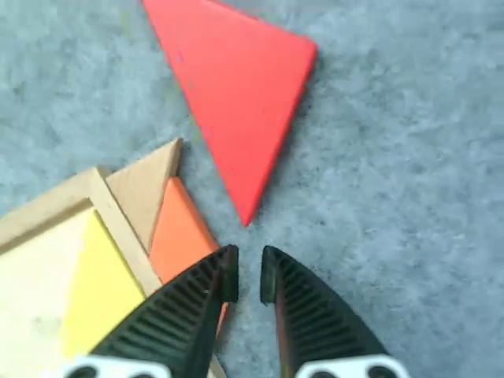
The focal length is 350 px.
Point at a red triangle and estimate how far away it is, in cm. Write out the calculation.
Location: (237, 87)
Endpoints: (192, 113), (315, 57)
Apparent size = sqrt((315 - 192)^2 + (113 - 57)^2) = 135 px
Physical size: about 4.7 cm
Depth = focal length * physical size / apparent size = 350 * 4.7 / 135 = 12.2 cm
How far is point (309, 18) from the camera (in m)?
0.12
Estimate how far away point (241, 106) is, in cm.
12.3
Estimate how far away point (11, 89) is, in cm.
15.1
